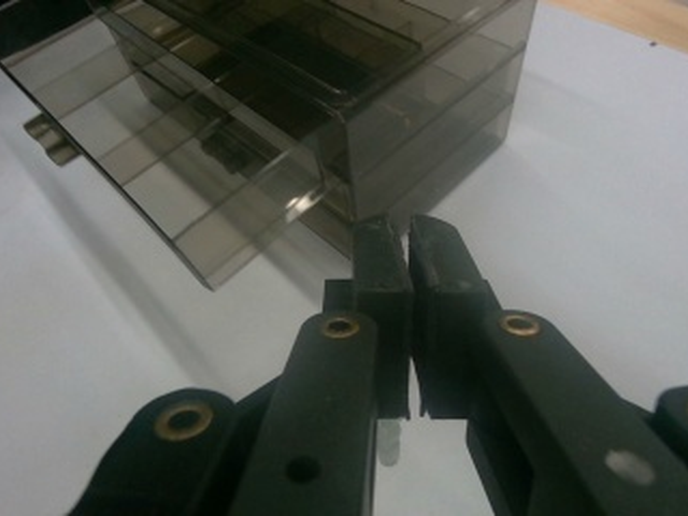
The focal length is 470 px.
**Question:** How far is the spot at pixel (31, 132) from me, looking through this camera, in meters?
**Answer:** 0.223m

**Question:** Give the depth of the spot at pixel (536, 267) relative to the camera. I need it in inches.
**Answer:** 9.7in

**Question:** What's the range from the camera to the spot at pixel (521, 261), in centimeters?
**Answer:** 24.9cm

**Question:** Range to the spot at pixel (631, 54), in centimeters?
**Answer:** 33.9cm

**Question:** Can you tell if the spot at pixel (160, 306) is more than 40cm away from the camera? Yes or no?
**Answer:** no

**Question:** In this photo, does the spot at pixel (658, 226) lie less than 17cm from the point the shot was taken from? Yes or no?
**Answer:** no

